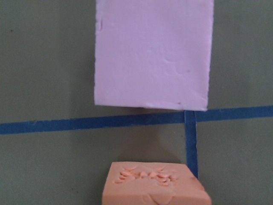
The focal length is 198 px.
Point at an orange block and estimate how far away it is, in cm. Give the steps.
Position in the image: (155, 187)
Edge pixels: (105, 183), (200, 183)
Span in the image = 200 - 105 = 95 px
True span ~ 6.1 cm
Distance = focal length * true span / span in the image = 198 * 6.1 / 95 = 12.7 cm
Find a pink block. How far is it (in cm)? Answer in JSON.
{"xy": [153, 53], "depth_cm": 10.5}
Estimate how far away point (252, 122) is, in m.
0.168
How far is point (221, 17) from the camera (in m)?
0.161
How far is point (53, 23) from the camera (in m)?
0.160
